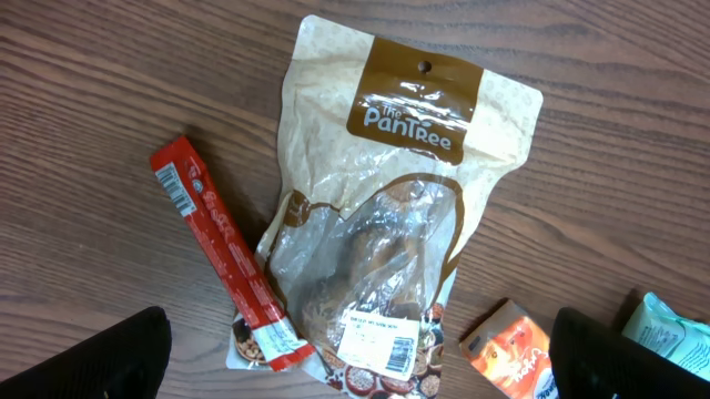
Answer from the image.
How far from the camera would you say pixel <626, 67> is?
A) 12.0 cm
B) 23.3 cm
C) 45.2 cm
B) 23.3 cm
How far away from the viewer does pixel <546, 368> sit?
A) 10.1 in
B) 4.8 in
A) 10.1 in
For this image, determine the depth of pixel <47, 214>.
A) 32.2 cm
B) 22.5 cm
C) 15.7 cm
B) 22.5 cm
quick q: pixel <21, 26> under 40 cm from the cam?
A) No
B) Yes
B) Yes
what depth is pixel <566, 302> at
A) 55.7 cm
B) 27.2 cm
B) 27.2 cm
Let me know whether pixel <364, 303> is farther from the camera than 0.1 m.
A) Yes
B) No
A) Yes
